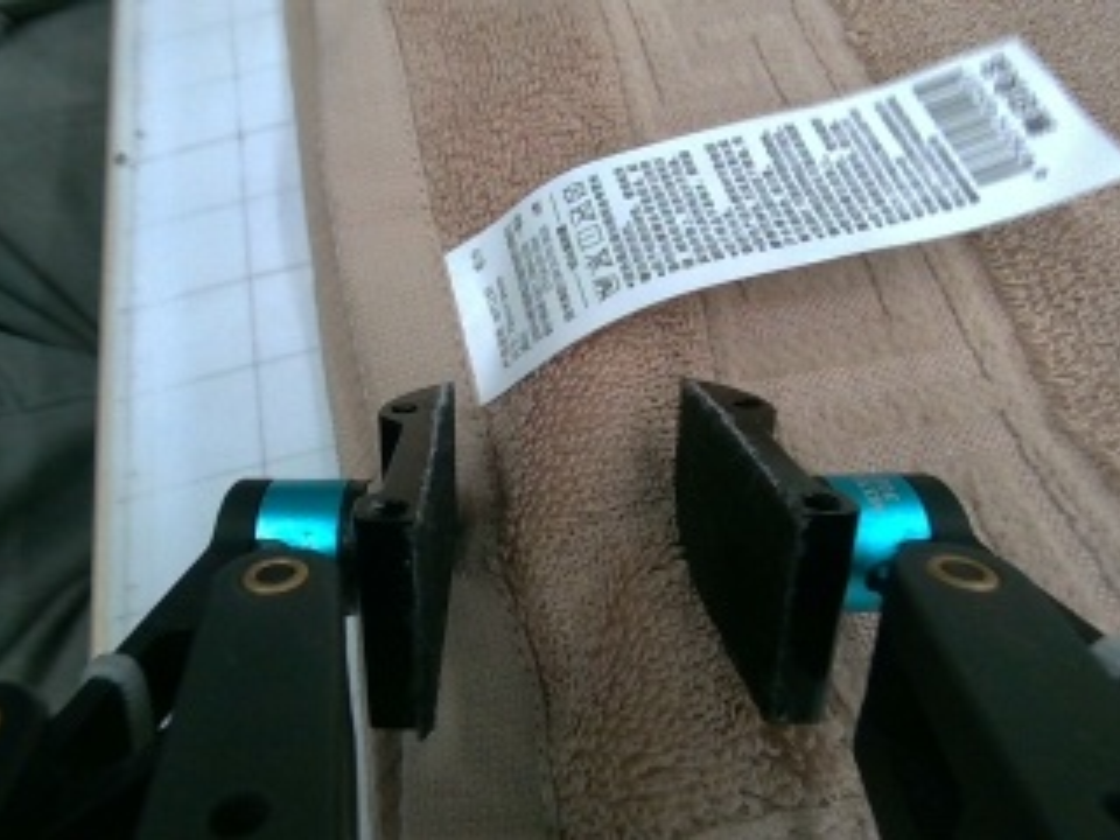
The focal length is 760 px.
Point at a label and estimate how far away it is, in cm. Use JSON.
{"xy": [936, 155], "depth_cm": 15.9}
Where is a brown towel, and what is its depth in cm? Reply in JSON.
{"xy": [1002, 358], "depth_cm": 14.0}
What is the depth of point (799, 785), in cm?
9.5
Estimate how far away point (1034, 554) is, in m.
0.11
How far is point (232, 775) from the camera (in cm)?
5.0
